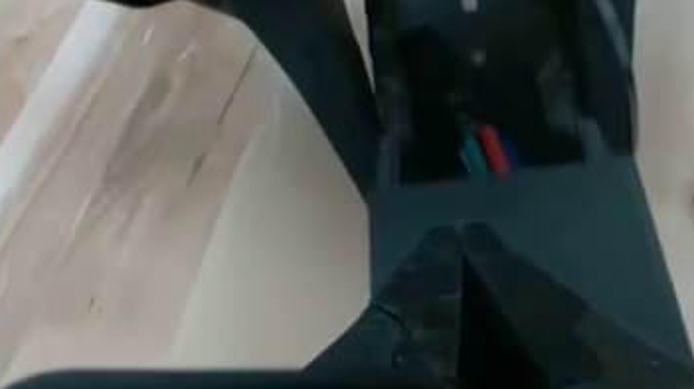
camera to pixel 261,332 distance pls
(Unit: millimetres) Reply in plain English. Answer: Pixel 261,332 lies at roughly 147 mm from the camera.
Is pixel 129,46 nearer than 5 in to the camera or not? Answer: Nope.
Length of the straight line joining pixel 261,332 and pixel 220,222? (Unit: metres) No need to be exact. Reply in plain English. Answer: The distance of pixel 261,332 from pixel 220,222 is about 0.03 m.
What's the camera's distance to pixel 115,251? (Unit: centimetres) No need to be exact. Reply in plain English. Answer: The distance between the lens and pixel 115,251 is 17 cm.
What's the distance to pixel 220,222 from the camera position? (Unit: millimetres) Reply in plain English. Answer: The distance from the camera to pixel 220,222 is 163 mm.
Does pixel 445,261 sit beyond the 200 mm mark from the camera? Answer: Nope.
